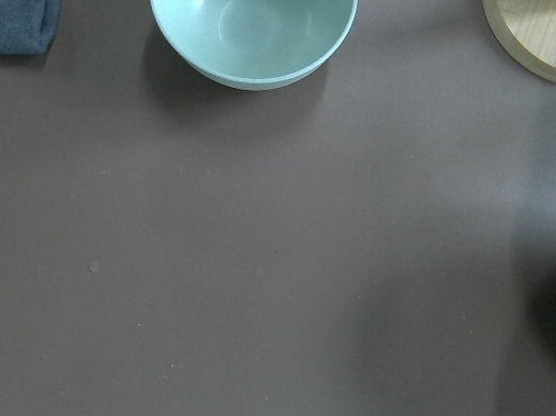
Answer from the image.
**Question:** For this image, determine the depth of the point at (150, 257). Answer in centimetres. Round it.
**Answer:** about 35 centimetres

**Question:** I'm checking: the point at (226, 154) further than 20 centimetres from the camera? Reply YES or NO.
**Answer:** YES

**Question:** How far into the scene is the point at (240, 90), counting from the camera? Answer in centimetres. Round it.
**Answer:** about 37 centimetres

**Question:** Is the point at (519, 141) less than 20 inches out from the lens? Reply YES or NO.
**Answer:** YES

